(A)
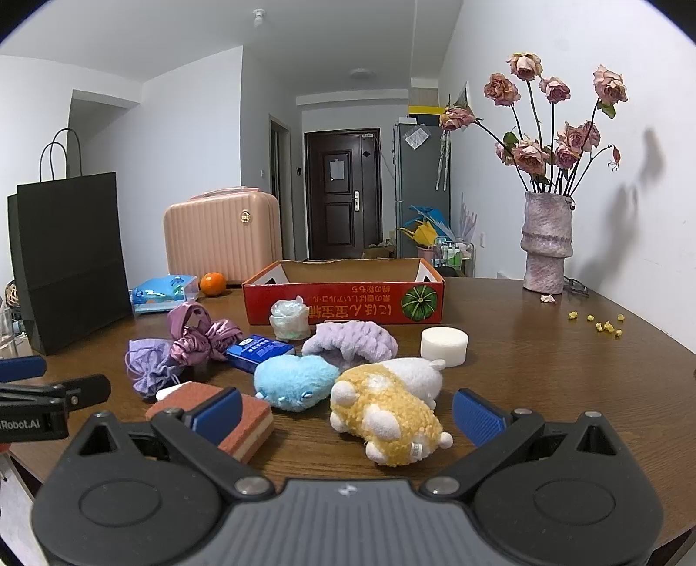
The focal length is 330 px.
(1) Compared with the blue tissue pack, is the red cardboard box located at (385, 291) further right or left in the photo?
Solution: Right
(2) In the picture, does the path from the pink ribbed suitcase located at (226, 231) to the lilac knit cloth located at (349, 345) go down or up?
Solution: Down
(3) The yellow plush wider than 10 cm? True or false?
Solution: False
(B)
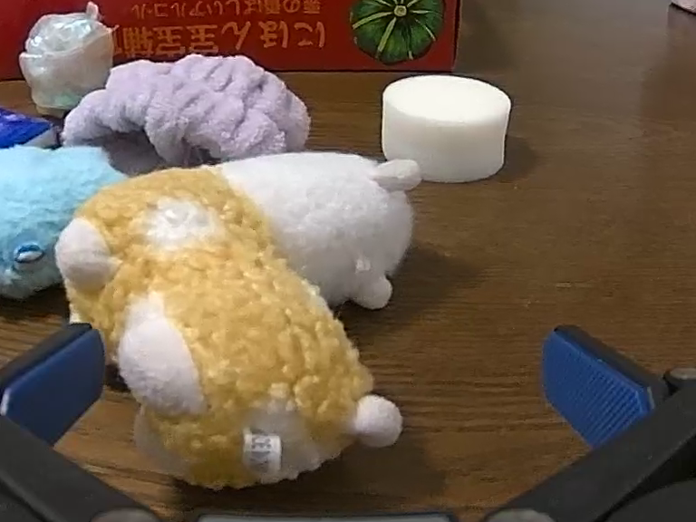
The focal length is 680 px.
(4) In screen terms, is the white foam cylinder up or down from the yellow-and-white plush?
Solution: Up
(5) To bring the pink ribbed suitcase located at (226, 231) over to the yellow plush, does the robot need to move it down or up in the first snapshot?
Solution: Down
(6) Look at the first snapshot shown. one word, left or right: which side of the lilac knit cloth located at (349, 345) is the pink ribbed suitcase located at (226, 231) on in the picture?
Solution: Left
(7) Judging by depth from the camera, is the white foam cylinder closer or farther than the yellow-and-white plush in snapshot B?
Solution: Farther
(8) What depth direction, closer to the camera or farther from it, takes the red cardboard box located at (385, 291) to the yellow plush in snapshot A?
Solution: Closer
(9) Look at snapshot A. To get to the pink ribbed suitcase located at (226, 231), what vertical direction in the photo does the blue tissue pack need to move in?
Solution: Up
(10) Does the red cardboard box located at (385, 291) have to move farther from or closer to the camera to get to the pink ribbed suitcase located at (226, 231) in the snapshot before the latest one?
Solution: Farther
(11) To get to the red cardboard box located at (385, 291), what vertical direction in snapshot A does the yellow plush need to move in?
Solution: Up
